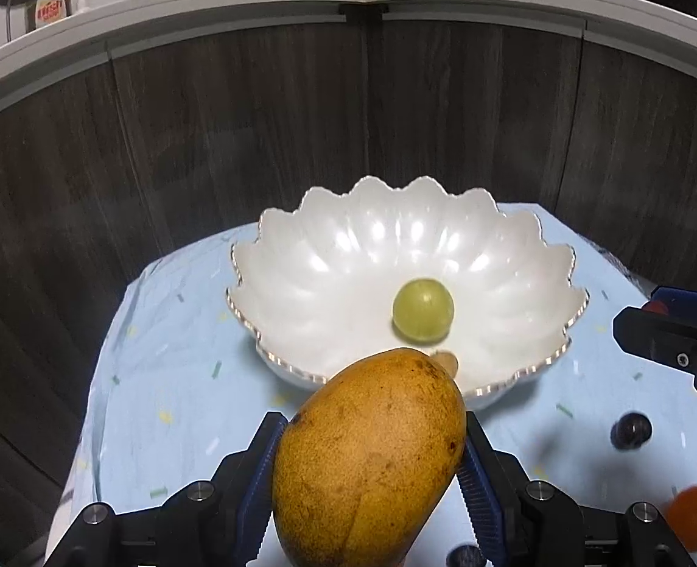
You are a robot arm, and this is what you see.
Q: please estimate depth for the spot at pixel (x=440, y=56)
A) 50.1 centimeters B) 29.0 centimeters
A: A
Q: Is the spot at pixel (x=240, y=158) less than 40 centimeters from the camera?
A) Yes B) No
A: B
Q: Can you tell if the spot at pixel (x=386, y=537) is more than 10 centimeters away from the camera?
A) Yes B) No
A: B
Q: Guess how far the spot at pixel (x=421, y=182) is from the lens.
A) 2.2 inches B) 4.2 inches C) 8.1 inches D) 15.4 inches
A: D
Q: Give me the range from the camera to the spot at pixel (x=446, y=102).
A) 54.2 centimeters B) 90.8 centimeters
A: A
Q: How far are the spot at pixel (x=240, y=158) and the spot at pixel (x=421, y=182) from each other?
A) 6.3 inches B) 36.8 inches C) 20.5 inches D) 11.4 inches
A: D
